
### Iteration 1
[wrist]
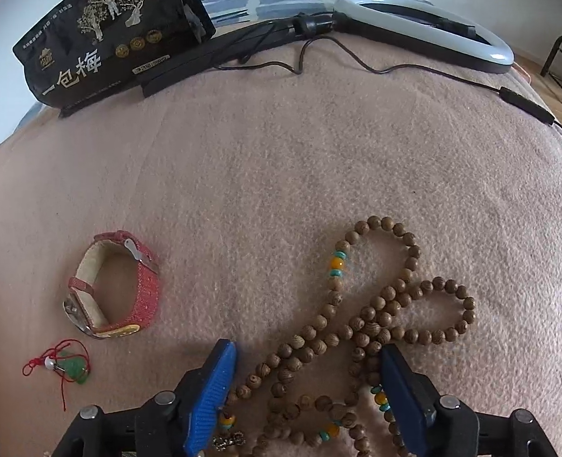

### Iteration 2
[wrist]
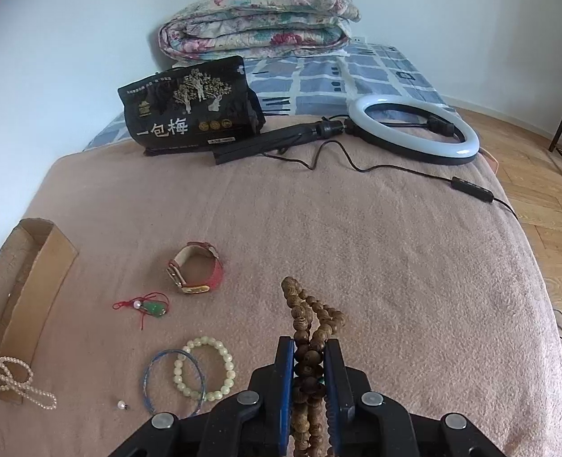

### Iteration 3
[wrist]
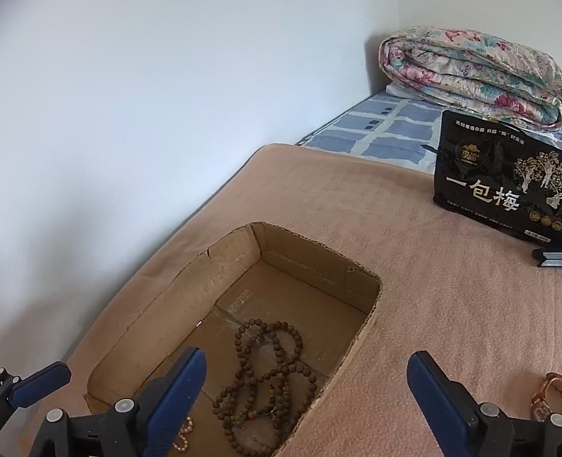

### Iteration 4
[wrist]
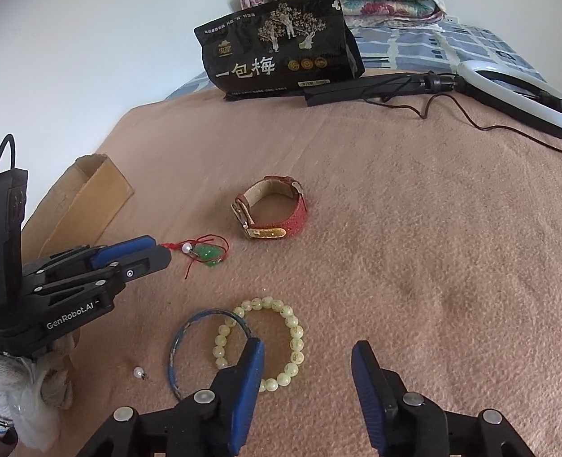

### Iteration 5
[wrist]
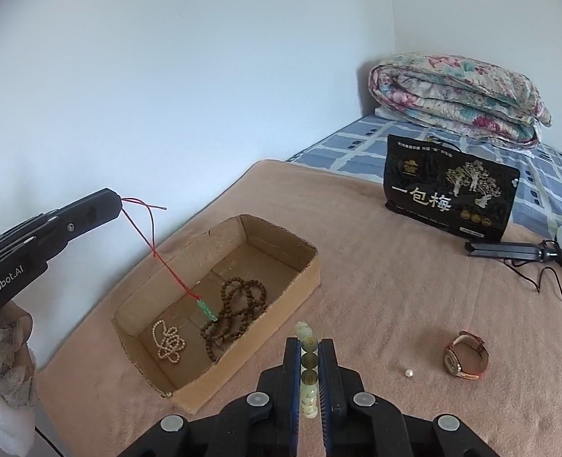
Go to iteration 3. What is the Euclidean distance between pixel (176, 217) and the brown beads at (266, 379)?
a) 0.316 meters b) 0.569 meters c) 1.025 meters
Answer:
a) 0.316 meters
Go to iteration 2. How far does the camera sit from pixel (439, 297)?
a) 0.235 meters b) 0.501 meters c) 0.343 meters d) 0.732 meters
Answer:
a) 0.235 meters
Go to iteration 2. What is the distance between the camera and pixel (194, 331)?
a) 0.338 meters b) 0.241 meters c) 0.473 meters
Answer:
b) 0.241 meters
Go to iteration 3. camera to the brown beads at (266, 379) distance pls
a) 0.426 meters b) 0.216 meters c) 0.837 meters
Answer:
b) 0.216 meters
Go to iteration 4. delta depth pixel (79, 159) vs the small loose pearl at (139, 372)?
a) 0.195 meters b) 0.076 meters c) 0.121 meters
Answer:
a) 0.195 meters
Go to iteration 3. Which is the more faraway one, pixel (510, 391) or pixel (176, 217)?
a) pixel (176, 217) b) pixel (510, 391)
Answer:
a) pixel (176, 217)
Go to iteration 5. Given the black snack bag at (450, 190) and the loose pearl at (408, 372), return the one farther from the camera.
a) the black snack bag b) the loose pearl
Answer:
a) the black snack bag
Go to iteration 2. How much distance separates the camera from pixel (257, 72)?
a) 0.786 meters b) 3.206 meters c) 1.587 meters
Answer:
a) 0.786 meters
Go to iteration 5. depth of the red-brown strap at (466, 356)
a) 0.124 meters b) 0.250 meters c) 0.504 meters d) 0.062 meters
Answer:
b) 0.250 meters
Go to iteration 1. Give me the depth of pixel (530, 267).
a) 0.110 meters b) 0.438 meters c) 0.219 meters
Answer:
a) 0.110 meters
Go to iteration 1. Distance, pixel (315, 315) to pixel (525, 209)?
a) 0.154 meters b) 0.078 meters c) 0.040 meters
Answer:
a) 0.154 meters
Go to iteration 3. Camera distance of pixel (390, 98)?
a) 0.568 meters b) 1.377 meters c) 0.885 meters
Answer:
c) 0.885 meters
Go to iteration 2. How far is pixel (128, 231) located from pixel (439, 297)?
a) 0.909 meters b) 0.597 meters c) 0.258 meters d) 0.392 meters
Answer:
d) 0.392 meters
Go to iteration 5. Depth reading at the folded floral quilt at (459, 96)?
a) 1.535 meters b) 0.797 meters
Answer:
b) 0.797 meters
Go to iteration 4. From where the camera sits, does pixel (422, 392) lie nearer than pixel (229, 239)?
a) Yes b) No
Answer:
a) Yes
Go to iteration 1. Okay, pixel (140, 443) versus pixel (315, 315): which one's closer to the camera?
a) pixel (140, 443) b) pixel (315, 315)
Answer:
a) pixel (140, 443)
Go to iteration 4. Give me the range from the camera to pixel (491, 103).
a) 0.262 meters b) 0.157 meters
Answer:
a) 0.262 meters
